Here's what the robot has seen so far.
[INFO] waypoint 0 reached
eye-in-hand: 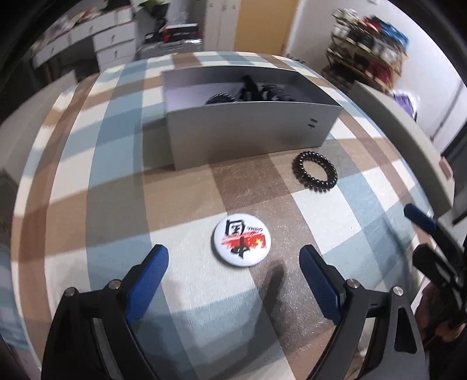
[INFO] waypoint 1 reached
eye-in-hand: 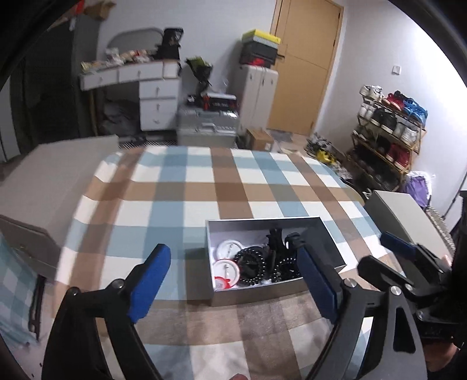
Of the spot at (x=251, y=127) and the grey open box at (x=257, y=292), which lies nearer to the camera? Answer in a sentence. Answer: Comparing the spot at (x=251, y=127) and the grey open box at (x=257, y=292), the smaller distance from the camera belongs to the grey open box at (x=257, y=292).
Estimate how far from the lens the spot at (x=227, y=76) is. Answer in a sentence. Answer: From the viewpoint of this photo, the spot at (x=227, y=76) is 1607 mm away.
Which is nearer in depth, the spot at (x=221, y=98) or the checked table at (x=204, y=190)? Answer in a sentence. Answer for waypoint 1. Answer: Weighing the spot at (x=221, y=98) against the checked table at (x=204, y=190) for camera distance, the nearer is the checked table at (x=204, y=190).
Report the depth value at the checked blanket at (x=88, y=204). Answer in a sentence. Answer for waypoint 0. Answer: The estimated depth of the checked blanket at (x=88, y=204) from the camera is 129 mm.
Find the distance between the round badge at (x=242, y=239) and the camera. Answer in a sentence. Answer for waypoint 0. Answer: The distance from the camera to the round badge at (x=242, y=239) is 129 mm.
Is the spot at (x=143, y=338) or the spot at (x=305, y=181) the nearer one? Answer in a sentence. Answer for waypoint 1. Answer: Of the spot at (x=143, y=338) and the spot at (x=305, y=181), the lower depth value goes to the spot at (x=143, y=338).
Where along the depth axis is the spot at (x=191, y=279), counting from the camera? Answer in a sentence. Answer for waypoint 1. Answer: The estimated depth of the spot at (x=191, y=279) from the camera is 226 mm.
